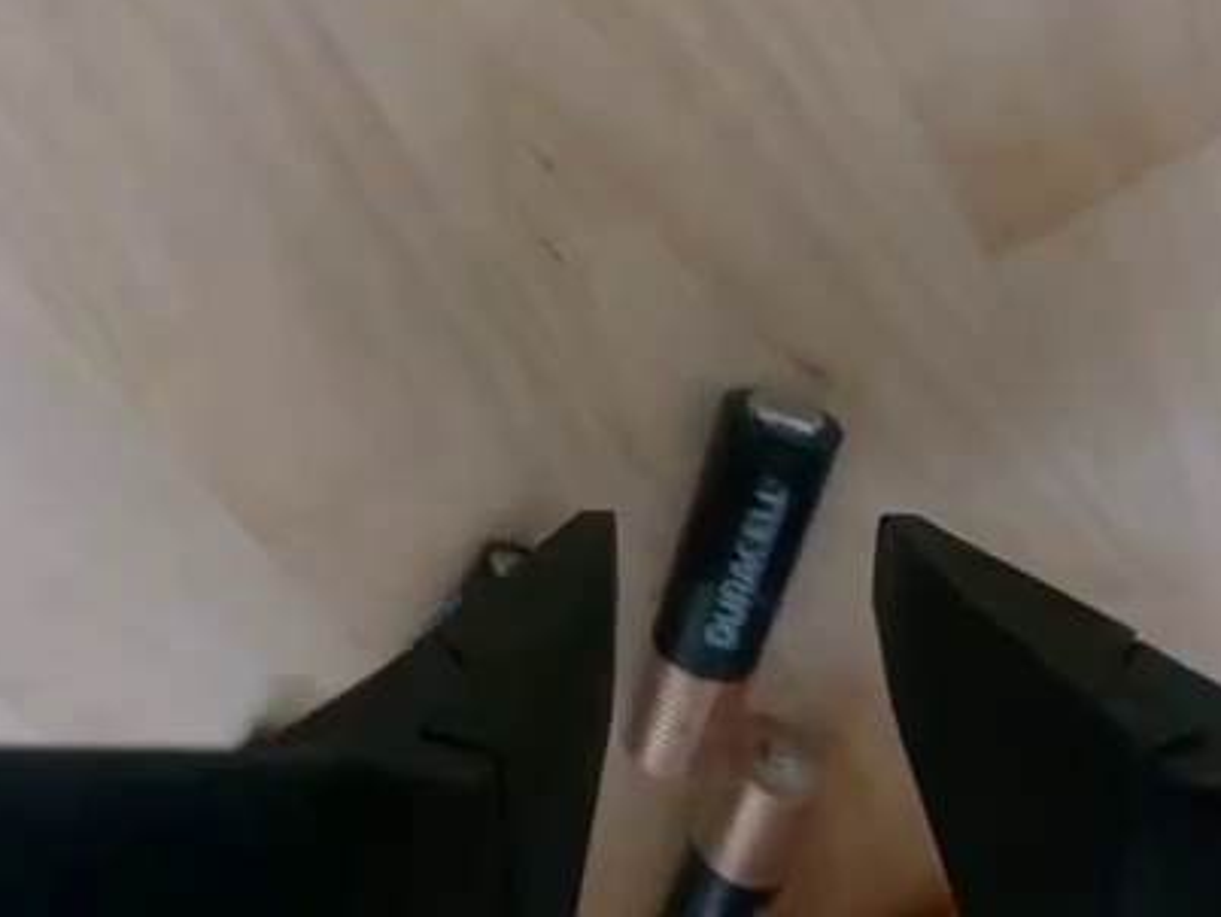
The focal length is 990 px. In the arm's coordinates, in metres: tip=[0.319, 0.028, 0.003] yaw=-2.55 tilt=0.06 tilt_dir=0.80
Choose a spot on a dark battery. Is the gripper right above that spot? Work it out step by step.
Dark battery: at (736, 572)
Going straight down, the gripper lands at: (758, 539)
Gap right in the picture ~ -0.002 m
Gap up in the picture ~ -0.005 m
Picture right, in the arm's axes = (cos(yaw), sin(yaw)) = (cos(-2.55), sin(-2.55)) = (-0.830, -0.558)
Picture up, in the arm's axes = (-sin(yaw), cos(yaw)) = (0.558, -0.830)
Move = gap right * picture right + gap up * picture up = -0.002 * (-0.830, -0.558) + (-0.005) * (0.558, -0.830) = (-0.001, 0.005) m
New position = tip + move = (0.319, 0.028) + (-0.001, 0.005) = (0.318, 0.033) m
Length of the move = sqrt((-0.001)**2 + 0.005**2) = 0.005 m
Lined up (within 0.02 m)? 0.005 < 0.02, so yes
